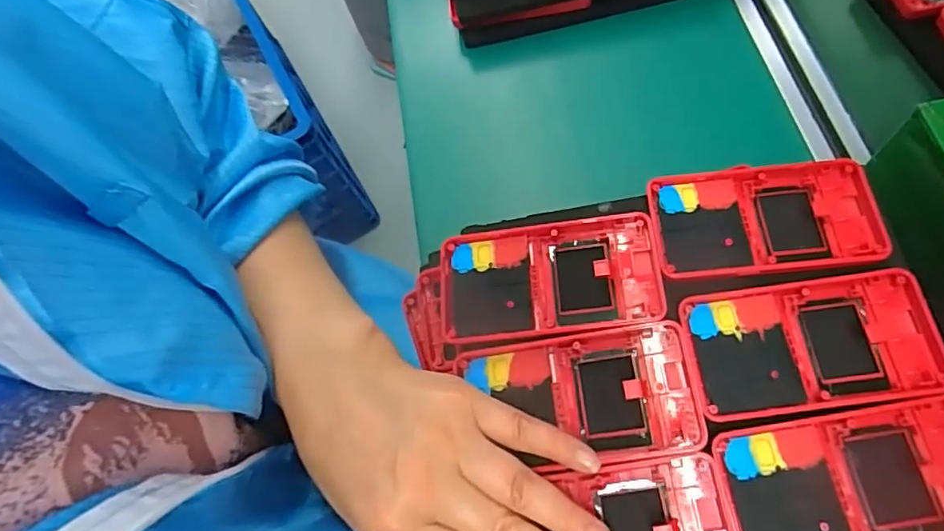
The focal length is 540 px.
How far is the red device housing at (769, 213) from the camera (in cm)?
30.9
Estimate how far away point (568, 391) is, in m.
0.264
